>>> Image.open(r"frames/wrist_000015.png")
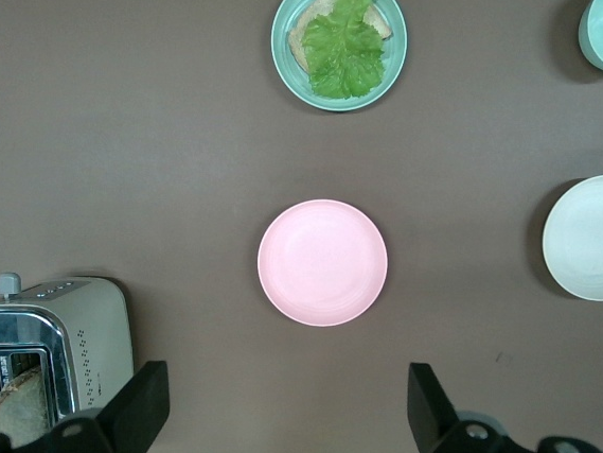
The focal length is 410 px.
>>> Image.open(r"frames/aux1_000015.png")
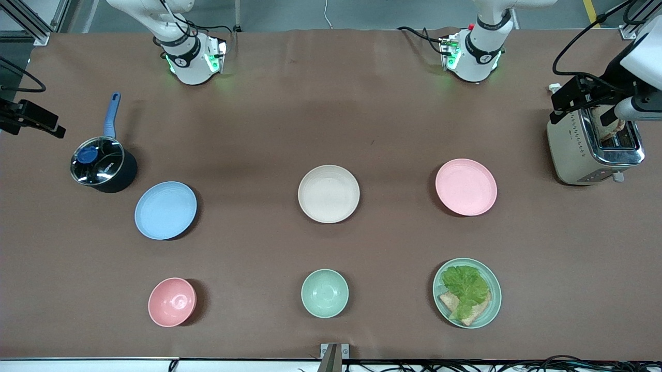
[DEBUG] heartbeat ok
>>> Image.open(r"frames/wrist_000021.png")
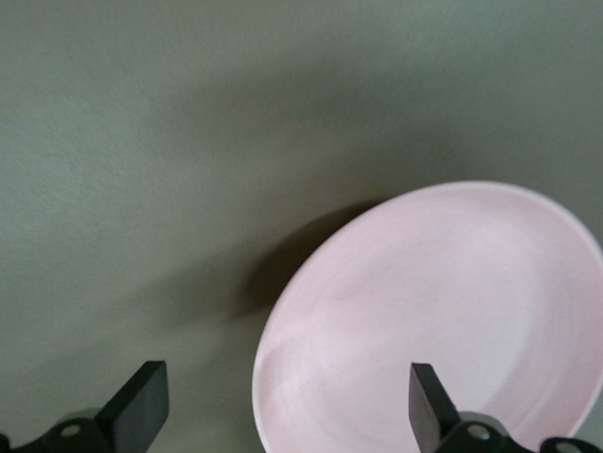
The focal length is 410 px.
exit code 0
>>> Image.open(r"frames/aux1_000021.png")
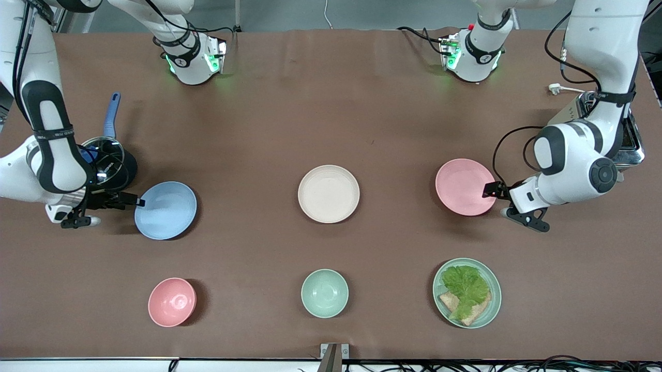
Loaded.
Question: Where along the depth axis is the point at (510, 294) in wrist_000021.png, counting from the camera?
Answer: Close to 0.238m.

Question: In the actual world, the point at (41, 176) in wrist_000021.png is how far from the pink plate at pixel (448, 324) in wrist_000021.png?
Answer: approx 0.223m

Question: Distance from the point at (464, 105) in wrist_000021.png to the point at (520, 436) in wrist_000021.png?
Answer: About 0.208m, straight-line.

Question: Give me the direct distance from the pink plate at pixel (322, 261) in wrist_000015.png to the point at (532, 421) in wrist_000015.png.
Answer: Roughly 0.461m in a straight line.

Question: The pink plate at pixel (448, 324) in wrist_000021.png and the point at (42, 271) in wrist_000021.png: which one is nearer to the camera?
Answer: The point at (42, 271) in wrist_000021.png is nearer the lens.

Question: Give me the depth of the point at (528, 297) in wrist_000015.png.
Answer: 0.663m or so.

